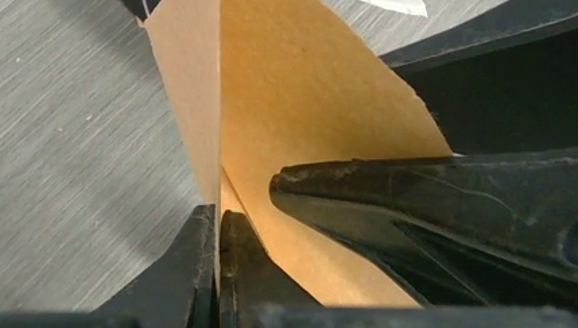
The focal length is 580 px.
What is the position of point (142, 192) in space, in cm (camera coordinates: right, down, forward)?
(-10.7, 2.0, 41.3)

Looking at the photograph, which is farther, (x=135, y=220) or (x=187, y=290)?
(x=135, y=220)

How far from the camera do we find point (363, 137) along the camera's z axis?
0.123 meters

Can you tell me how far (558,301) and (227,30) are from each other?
0.075 m

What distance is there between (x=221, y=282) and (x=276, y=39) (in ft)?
0.158

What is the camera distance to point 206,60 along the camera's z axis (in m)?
0.119

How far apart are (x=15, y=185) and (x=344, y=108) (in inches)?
13.00

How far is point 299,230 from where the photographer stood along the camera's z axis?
149mm

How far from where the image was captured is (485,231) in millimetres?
90

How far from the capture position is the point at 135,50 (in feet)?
1.389

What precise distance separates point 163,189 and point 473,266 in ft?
1.100

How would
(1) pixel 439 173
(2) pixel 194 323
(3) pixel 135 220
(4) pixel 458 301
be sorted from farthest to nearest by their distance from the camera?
(3) pixel 135 220
(4) pixel 458 301
(1) pixel 439 173
(2) pixel 194 323

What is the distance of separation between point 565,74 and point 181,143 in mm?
344

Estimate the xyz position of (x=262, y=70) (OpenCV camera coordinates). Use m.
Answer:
(-0.006, -0.019, 0.120)

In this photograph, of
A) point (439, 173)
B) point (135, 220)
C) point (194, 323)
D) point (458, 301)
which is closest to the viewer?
point (194, 323)

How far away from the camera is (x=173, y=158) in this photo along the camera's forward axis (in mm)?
424

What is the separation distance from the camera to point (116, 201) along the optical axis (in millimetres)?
406

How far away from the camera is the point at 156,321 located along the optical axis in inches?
2.98

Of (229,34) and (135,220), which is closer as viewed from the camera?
(229,34)

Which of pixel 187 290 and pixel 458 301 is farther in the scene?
pixel 458 301

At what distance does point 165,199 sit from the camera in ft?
1.371

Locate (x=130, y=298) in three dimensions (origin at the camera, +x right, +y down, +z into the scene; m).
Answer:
(-0.024, 0.020, 0.085)

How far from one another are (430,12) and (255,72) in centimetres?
43.4
